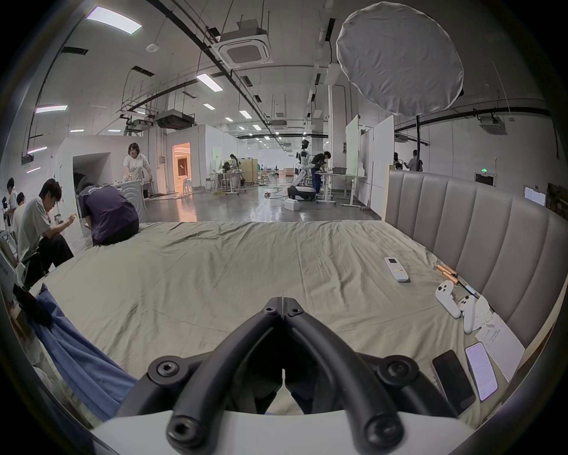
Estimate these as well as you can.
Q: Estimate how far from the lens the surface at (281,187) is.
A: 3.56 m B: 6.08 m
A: B
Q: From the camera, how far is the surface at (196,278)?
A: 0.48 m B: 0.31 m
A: A
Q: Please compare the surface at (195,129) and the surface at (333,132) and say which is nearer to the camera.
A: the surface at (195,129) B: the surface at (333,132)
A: B
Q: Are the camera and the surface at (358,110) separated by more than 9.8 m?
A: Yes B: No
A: B
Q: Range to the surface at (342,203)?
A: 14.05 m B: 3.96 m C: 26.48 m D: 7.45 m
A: B
